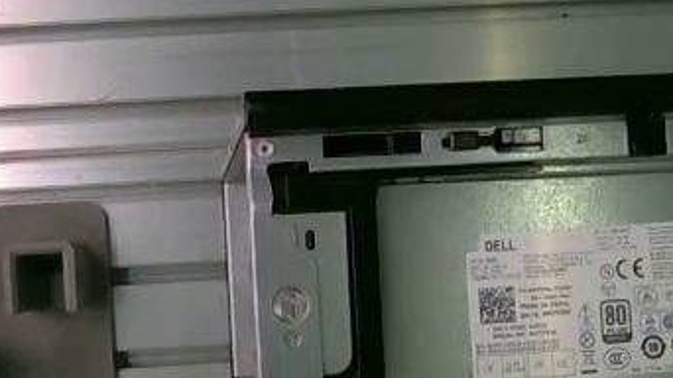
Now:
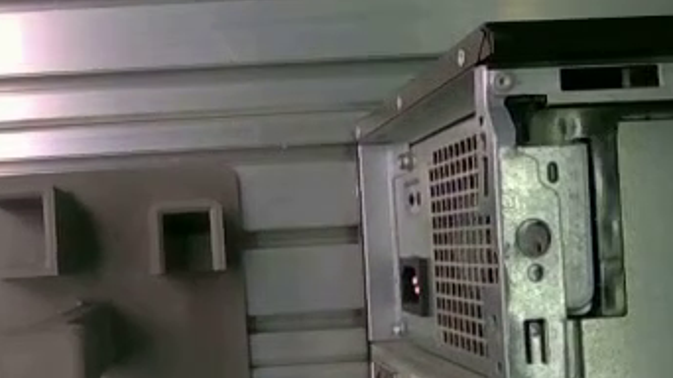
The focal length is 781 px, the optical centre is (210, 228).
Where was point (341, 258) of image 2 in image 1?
[211, 294]
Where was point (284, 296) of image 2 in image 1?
[153, 331]
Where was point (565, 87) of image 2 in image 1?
[328, 154]
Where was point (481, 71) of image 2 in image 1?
[246, 139]
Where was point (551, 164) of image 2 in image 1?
[309, 232]
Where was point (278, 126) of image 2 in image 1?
[148, 164]
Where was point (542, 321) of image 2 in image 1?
out of view
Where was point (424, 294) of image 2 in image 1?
hidden
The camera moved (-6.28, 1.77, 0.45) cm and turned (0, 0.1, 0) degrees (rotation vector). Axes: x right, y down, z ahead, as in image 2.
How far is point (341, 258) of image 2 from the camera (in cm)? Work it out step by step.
Same point in image 1: (211, 294)
Lens distortion: small
Without the rotation = (211, 294) rotated by (0, -0.1, 0) degrees = (210, 294)
Disparity in x = 210 − 341 = -131 px
Pixels from centre = 210 − 210 = 0 px
Depth = (focal length × move right − pixels from centre × move ahead) ÷ disparity = (781 × (-6.28) − 0 × 0.45) ÷ (-131) = (-4904.68 − 0) ÷ (-131) = -4904.68 ÷ (-131) = 37.4 cm
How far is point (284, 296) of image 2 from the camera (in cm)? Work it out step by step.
Same point in image 1: (153, 331)
Lens distortion: small
Without the rotation = (153, 331) rotated by (0, -0.1, 0) degrees = (152, 331)
Disparity in x = 152 − 284 = -132 px
Pixels from centre = 152 − 210 = -58 px
Depth = (focal length × move right − pixels from centre × move ahead) ÷ disparity = (781 × (-6.28) − (-58) × 0.45) ÷ (-132) = (-4904.68 − (-26.1)) ÷ (-132) = -4878.58 ÷ (-132) = 37.0 cm
